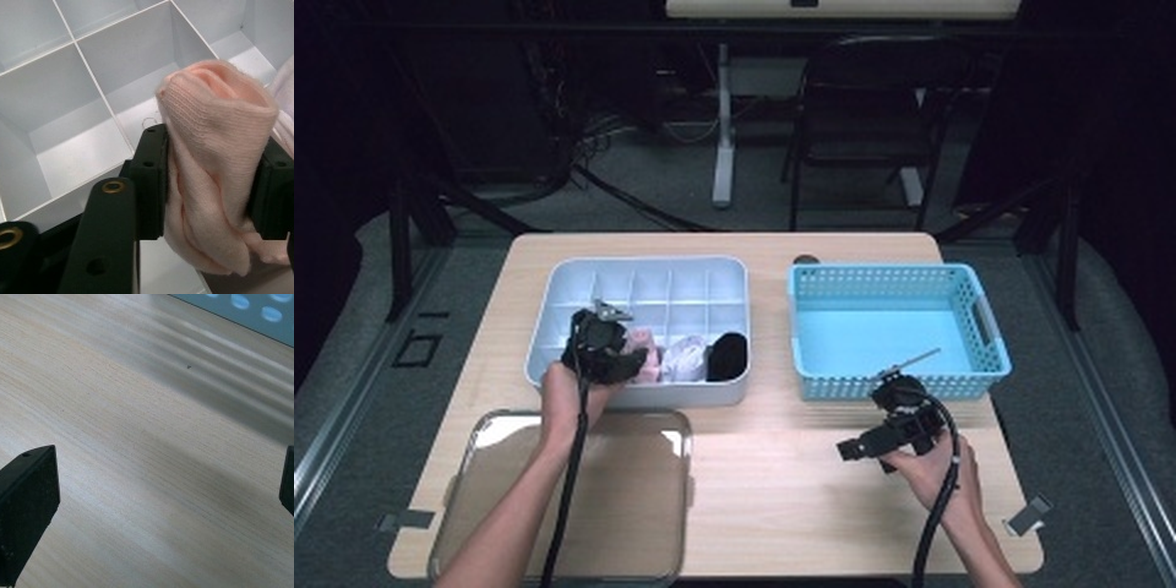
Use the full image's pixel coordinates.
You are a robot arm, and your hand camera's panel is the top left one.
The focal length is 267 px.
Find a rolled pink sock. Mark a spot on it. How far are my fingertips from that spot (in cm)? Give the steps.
Where the fingertips would meet: pixel (208, 151), depth ≈ 11.2 cm
Rolled pink sock: pixel (213, 110), depth ≈ 7.9 cm
Ahead = object depth - fingertip depth = 7.9 - 11.2 = -3.3 cm
Right of the fingertips ≈ -0.1 cm
Down from the fingertips ≈ -1.3 cm
Straight-line distance = √(ahead² + right² + down²) = √((-3.3)² + (-0.1)² + (-1.3)²) = 3.5 cm
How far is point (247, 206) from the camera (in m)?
0.091
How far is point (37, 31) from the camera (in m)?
0.204
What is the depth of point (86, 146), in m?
0.184
